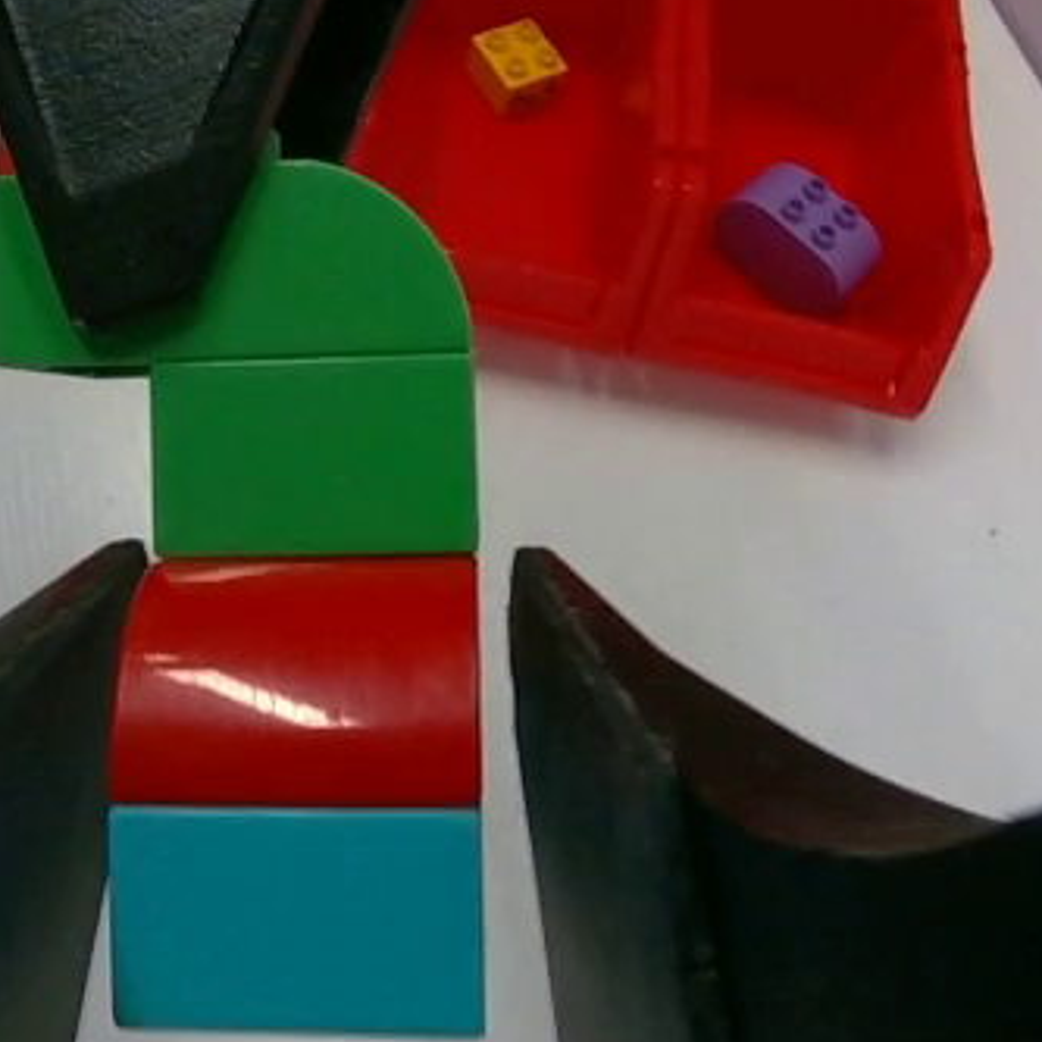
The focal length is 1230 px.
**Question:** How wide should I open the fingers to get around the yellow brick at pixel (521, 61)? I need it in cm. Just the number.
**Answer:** 3.5

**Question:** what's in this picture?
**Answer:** Dark gripper fingers are around a stack of green, red and teal toy bricks on a white surface, with small bricks in red bins nearby.

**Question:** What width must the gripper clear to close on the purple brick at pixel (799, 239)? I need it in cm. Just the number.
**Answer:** 6.1

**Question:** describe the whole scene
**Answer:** A wrist camera looks at a white surface where green, red and teal toy bricks are joined in a column, with dark gripper fingers on either side and another at the upper left. At the top are red bins side by side, one holding a yellow studded brick and the other a purple rounded one.

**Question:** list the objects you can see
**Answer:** Red bins, a yellow brick, a purple brick, a stack of green, red and teal bricks, and dark gripper fingers.

